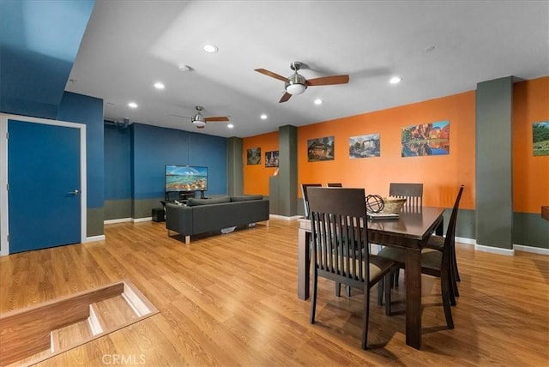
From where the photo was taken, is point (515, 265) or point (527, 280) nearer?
point (527, 280)

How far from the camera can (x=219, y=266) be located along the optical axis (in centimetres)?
294

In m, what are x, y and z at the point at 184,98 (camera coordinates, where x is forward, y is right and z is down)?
(4.22, -1.73, -1.65)

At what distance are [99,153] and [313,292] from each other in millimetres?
4689

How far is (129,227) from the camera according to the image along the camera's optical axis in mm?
5371

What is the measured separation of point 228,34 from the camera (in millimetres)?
2340

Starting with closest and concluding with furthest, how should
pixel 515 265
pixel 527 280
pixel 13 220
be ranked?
pixel 527 280, pixel 515 265, pixel 13 220

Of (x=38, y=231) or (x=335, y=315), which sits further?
(x=38, y=231)

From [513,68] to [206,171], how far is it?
23.8ft

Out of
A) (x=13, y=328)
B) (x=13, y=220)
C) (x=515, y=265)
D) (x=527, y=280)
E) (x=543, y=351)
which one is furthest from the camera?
(x=13, y=220)

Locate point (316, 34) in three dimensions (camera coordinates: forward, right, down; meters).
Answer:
(2.35, 0.45, -1.61)

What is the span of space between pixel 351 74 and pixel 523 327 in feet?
10.8

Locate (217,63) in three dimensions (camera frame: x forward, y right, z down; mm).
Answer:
(2932, -767, -1621)

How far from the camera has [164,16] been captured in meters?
2.09

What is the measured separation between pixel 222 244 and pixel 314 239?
2.55 meters

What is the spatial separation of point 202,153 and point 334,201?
6.65 metres

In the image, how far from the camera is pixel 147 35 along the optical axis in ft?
7.72

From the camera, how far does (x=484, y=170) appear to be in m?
3.54

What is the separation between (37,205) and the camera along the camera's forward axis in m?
3.62

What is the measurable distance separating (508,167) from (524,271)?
1551mm

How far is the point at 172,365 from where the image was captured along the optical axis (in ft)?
4.50

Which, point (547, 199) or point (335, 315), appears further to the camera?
point (547, 199)

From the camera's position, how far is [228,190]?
8.23 metres
